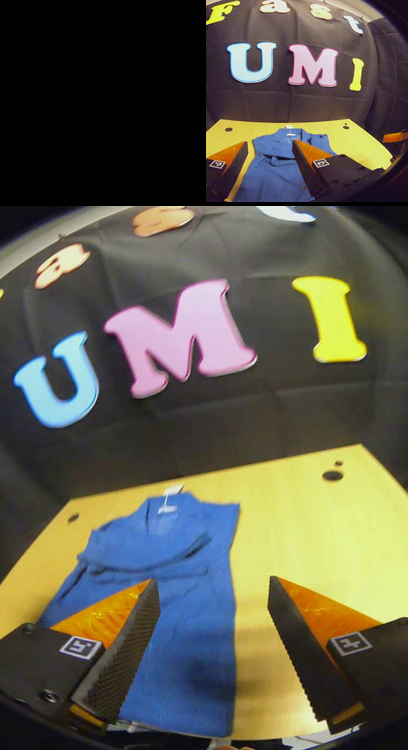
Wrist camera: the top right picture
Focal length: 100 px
**For this image, determine the depth of the surface at (250, 154). I need it in m. No need to be exact.**
0.37 m

**The blue garment at (276, 167) closer than 0.61 m to the lens? Yes or no?**
Yes

**From where this photo was taken, how far away is the surface at (233, 35) (m)? No need to be exact.**
0.43 m

**Looking at this photo, what's the depth of the surface at (257, 157) (m)? No need to be exact.**
0.34 m

**How far is the surface at (283, 131) from where the picture was taken (m)? No need to be exact.**
0.60 m

